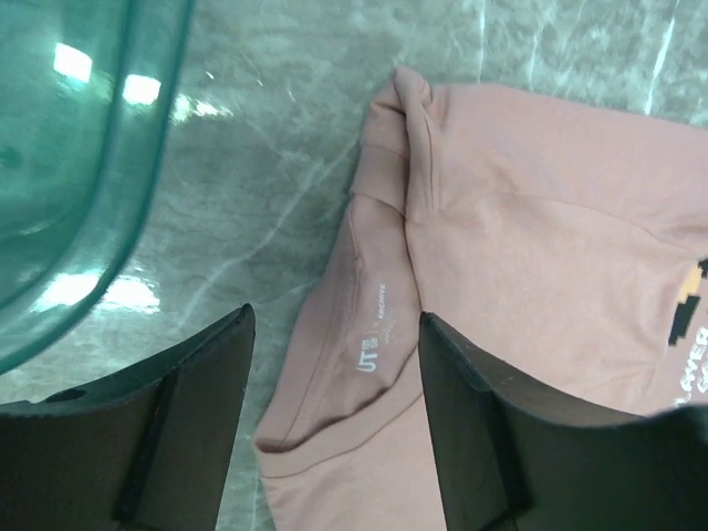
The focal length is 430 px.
pixel x=291, y=477 depth estimate: 25 centimeters
estimated 3D distance, pixel x=291, y=477 to pixel x=406, y=231: 16 centimeters
range to pixel x=523, y=333: 27 centimeters
pixel x=523, y=333 / pixel x=663, y=166 distance: 14 centimeters
